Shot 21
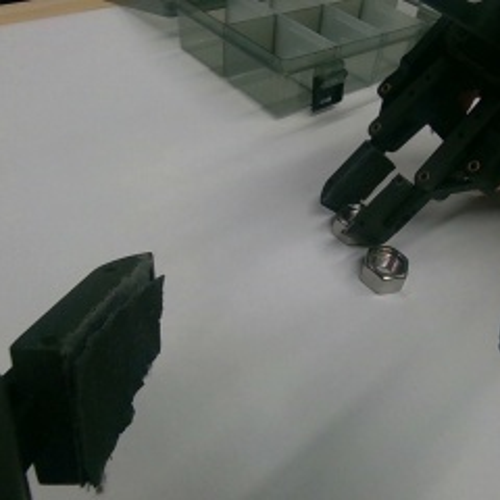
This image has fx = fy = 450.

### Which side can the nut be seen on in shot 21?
right

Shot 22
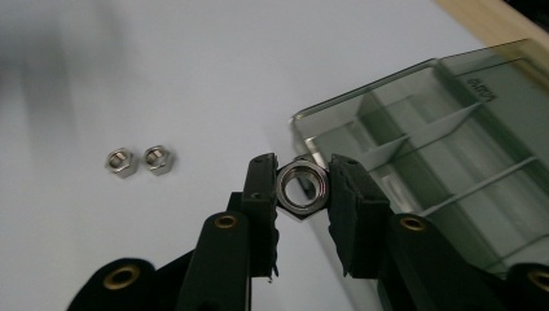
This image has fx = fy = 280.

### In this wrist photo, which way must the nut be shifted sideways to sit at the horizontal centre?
right

